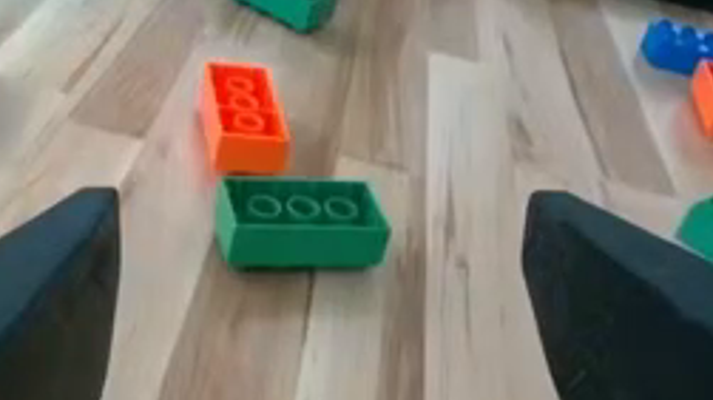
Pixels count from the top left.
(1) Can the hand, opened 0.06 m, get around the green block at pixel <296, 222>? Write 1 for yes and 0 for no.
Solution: 1
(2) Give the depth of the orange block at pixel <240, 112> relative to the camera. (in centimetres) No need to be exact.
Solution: 42 cm
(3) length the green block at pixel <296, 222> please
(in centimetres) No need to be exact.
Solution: 7 cm
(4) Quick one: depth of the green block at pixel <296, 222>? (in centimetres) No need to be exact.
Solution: 36 cm
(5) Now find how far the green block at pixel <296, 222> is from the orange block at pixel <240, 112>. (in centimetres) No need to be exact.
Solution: 8 cm
